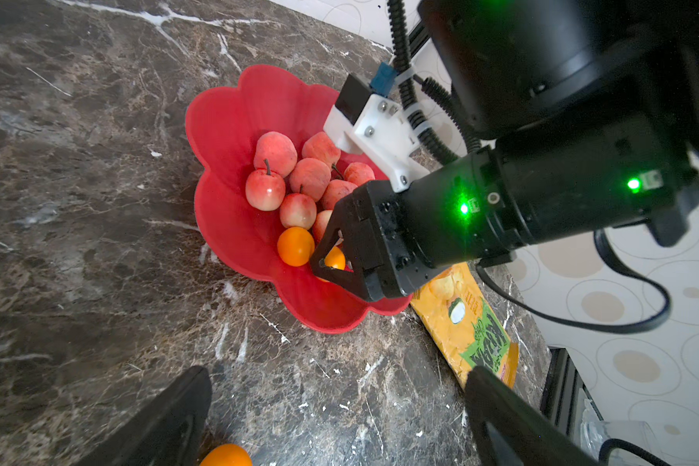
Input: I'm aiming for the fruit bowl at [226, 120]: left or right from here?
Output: Left.
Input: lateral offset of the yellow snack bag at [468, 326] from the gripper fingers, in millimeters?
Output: 174 millimeters right.
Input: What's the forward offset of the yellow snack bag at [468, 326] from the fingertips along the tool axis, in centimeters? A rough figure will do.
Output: About 19 centimeters.
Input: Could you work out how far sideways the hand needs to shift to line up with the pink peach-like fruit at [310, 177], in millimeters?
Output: 26 millimeters left.
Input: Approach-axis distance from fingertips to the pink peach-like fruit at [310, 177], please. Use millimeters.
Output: About 189 millimeters.
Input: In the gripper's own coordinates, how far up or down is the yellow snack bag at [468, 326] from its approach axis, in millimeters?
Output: 172 millimeters down.
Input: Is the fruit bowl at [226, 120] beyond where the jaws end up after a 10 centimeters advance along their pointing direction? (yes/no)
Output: Yes.
